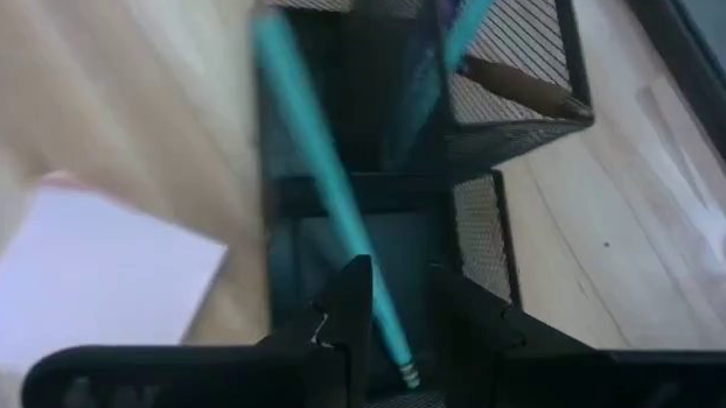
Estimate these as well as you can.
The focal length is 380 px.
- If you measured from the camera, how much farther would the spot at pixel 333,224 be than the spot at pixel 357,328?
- That's about 12.5 centimetres.
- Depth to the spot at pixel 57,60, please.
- 17.2 centimetres from the camera.
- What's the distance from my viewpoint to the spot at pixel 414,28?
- 15.2 centimetres.
